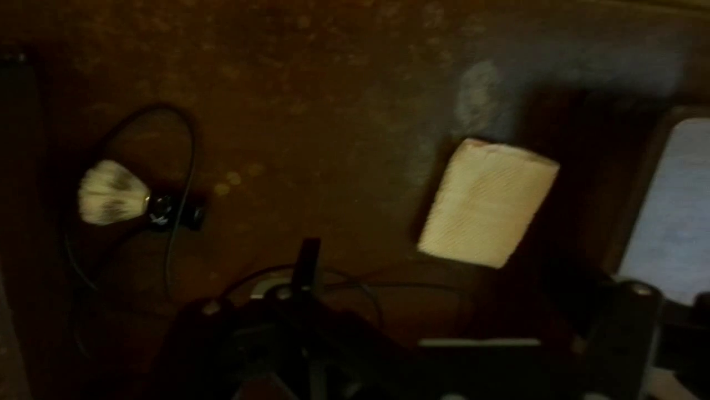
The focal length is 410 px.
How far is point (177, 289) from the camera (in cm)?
45.0
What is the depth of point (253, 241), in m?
0.45
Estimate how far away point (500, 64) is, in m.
0.42
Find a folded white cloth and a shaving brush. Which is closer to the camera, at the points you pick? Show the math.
Folded white cloth: pixel (488, 206), depth ~ 45.8 cm
Shaving brush: pixel (113, 195), depth ~ 36.8 cm
Compare the depths: 36.8 < 45.8
Closer to the camera: shaving brush
